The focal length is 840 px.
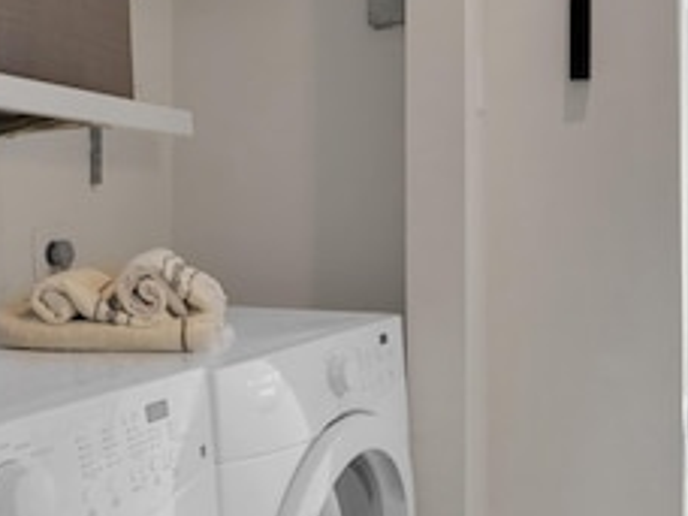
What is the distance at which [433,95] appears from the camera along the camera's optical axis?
1.72m

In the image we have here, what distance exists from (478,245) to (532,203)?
16 cm

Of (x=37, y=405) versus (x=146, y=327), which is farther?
(x=146, y=327)

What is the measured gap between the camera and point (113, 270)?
6.42ft

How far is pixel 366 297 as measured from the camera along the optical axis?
1994 millimetres

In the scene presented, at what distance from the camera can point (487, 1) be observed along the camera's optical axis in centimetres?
184

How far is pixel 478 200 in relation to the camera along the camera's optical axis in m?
1.81

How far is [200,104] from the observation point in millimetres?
2130

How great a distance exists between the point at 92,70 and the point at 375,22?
78 cm

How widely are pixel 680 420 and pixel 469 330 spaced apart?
1.60ft

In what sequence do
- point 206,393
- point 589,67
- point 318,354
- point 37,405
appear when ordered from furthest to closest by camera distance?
point 589,67 → point 318,354 → point 206,393 → point 37,405

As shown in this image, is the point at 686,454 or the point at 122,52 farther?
the point at 686,454

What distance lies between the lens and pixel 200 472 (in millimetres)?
1059

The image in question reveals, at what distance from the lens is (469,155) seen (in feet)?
5.67

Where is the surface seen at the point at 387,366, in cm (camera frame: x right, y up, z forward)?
(9, -20, 161)

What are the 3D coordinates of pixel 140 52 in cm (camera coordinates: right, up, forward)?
(-49, 50, 203)

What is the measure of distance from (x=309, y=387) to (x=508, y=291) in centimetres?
71

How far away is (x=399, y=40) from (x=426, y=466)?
94 cm

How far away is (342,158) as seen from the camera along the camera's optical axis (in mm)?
2002

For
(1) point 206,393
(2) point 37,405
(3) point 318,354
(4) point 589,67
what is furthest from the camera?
(4) point 589,67

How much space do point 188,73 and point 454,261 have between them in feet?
2.88

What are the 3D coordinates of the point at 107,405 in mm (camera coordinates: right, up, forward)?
(-243, -150, 908)
